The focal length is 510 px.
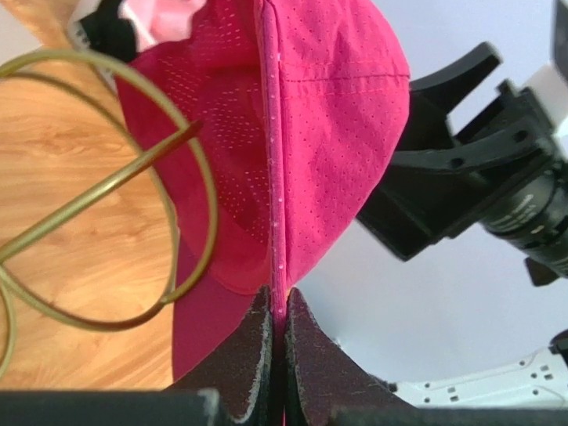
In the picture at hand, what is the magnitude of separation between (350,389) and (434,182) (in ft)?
0.803

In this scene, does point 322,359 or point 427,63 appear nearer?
point 322,359

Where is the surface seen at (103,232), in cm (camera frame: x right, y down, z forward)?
(-19.0, 2.1, 53.2)

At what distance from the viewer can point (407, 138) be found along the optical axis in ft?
1.093

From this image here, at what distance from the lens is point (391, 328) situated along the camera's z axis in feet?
2.954

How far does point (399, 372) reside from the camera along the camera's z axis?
0.911 m

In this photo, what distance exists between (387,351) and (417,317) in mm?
86

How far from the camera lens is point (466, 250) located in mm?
836

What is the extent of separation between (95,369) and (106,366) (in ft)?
0.049

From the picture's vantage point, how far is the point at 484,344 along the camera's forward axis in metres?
0.856

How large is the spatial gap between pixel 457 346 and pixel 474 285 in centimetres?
11.4

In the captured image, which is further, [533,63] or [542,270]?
[533,63]

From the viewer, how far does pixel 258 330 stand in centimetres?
10.4

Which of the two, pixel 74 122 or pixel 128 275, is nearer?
pixel 128 275

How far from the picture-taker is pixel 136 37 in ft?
1.971

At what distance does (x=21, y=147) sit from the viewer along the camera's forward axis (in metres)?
0.488

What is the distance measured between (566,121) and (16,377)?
40.3cm

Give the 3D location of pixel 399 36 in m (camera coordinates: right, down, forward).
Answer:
(0.189, -0.287, 0.837)

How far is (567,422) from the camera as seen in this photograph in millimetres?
32

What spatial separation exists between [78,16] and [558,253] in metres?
0.583

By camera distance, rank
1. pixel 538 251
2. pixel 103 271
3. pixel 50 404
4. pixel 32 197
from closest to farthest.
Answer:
pixel 50 404, pixel 538 251, pixel 32 197, pixel 103 271

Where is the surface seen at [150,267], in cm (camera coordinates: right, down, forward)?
(-15.1, 6.2, 57.0)

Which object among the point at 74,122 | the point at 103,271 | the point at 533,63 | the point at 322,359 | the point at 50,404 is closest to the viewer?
the point at 50,404
